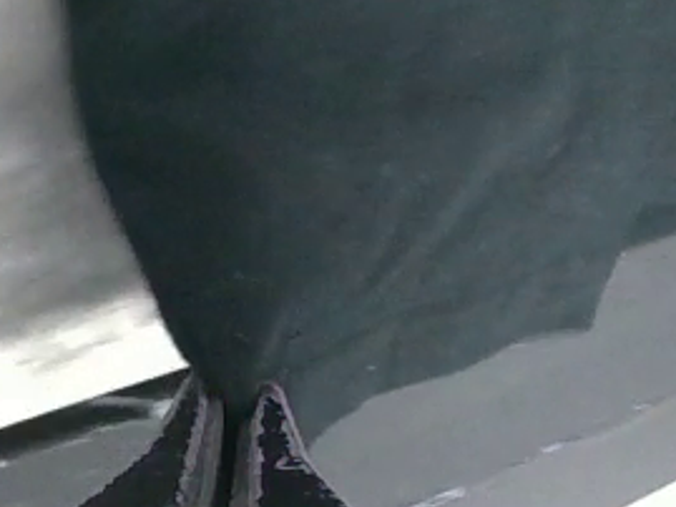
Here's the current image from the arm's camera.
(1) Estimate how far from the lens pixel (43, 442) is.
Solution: roughly 17.6 cm
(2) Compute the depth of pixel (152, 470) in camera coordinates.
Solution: roughly 10.2 cm
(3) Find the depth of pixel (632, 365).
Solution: roughly 27.5 cm
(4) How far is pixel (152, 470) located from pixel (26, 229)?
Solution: roughly 6.1 cm
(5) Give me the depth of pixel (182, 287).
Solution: roughly 17.1 cm
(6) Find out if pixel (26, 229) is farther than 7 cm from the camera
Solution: yes
